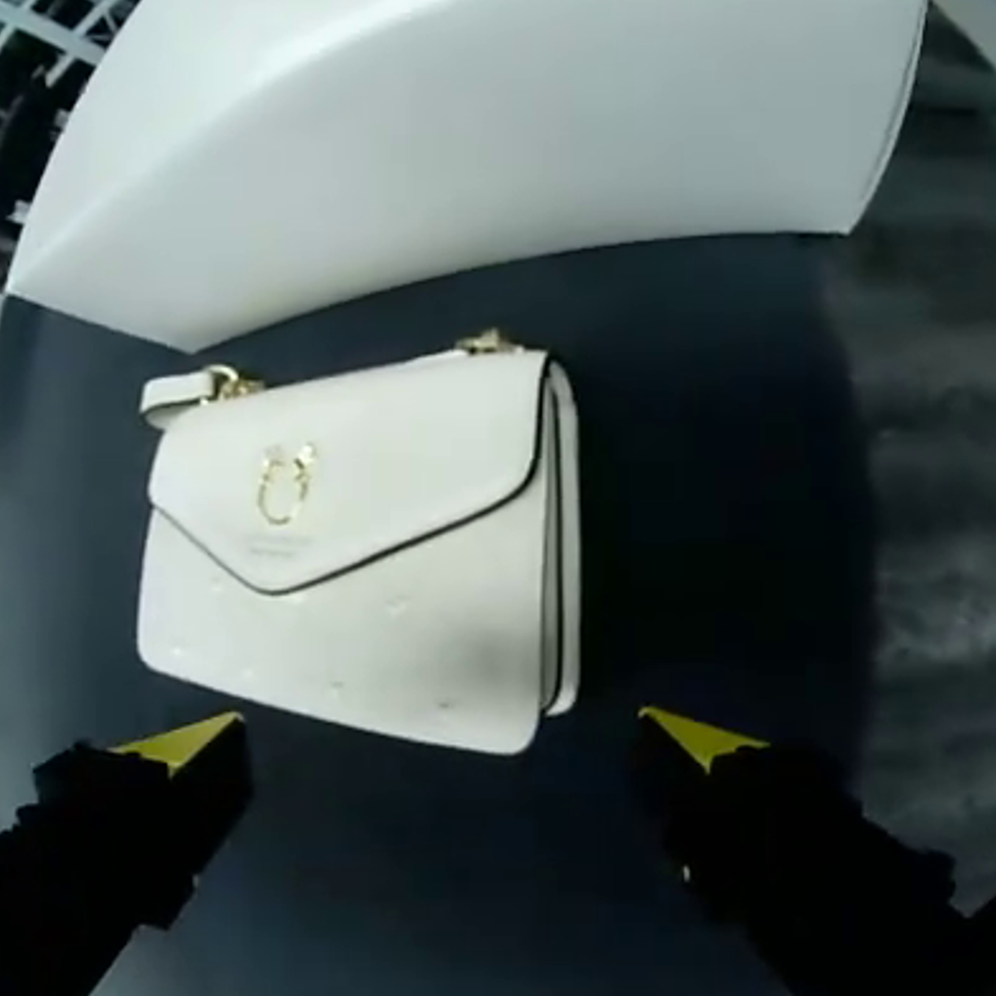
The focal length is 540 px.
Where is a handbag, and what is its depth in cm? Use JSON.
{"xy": [363, 538], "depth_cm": 17.5}
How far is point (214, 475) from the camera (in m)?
0.21
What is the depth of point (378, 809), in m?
0.24
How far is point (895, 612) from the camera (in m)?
0.15
